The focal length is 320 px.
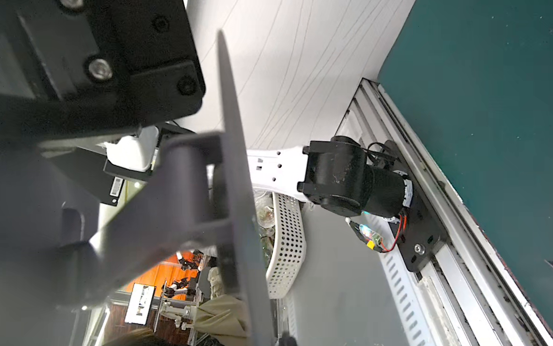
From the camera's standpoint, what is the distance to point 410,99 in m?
0.47

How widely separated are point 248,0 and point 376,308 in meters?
0.51

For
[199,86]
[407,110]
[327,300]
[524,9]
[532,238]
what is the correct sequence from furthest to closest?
[327,300] → [407,110] → [524,9] → [532,238] → [199,86]

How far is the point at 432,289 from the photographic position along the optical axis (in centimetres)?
34.7

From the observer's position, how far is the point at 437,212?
36.4 cm

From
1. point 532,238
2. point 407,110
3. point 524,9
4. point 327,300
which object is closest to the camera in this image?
point 532,238

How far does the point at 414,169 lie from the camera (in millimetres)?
414

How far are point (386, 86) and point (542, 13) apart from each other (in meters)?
0.26

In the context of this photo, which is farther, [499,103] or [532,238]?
[499,103]

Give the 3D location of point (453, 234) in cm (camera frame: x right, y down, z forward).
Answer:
(18.7, 6.1, 33.8)

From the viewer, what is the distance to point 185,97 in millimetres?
135

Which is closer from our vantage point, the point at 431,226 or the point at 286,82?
the point at 431,226

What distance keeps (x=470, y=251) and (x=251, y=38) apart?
48.3 centimetres

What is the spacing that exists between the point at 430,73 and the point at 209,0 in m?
0.38

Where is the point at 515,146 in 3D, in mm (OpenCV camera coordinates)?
(217, -22, 292)

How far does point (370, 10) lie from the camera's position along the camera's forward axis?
579mm

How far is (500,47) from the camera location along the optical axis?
32.8 centimetres

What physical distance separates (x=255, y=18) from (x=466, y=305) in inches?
20.34

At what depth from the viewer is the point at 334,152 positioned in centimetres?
38.3

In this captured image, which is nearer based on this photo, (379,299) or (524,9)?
(524,9)

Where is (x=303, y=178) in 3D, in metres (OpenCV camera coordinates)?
(0.033, 0.006, 0.379)

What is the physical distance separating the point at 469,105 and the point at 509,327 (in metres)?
0.21

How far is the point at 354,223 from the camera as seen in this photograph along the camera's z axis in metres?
0.47
